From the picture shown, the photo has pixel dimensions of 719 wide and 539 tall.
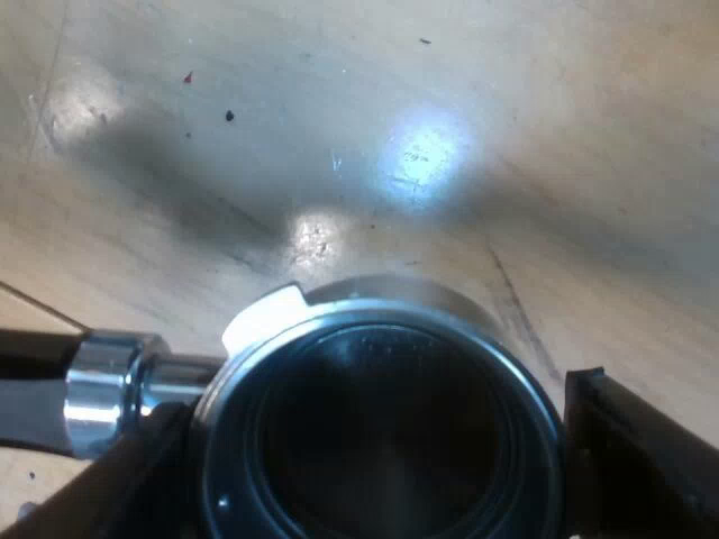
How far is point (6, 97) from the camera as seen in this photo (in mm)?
304

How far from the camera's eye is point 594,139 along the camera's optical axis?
258mm

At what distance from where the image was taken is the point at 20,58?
0.981 ft

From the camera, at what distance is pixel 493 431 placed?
13.2cm

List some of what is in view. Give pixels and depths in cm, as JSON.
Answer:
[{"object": "wooden table", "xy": [449, 112], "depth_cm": 26.6}]

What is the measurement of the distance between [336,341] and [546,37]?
0.17 meters

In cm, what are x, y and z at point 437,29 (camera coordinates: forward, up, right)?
(26.1, 9.5, 2.6)

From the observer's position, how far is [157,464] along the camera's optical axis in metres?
0.09

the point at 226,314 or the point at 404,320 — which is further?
the point at 226,314

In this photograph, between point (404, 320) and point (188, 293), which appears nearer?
point (404, 320)

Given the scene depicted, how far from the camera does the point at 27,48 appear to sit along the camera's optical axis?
29.7 centimetres

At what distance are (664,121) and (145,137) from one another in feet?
0.68

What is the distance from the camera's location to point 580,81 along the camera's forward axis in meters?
0.25

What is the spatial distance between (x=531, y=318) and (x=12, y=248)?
0.24 metres

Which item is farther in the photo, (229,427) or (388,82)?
(388,82)

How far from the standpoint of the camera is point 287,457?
135 mm

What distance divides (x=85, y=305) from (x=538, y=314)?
0.20 m

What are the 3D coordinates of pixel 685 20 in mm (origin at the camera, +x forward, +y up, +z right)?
(243, 92, 111)
